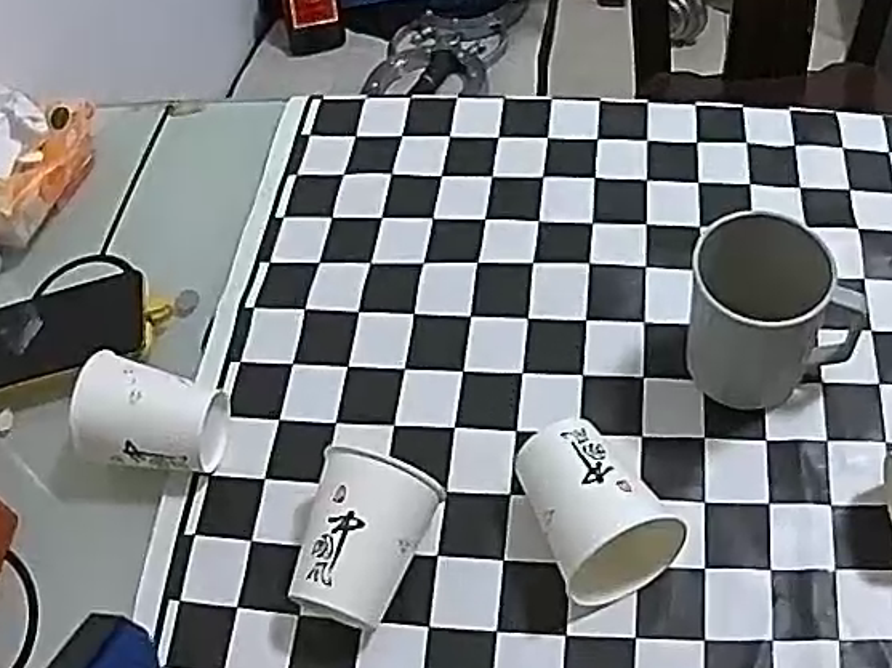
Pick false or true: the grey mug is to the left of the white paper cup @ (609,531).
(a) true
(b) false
b
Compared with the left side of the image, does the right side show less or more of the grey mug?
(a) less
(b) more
b
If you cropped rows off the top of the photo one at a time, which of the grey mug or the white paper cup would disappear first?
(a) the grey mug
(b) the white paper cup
a
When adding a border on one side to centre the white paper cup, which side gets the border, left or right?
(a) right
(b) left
a
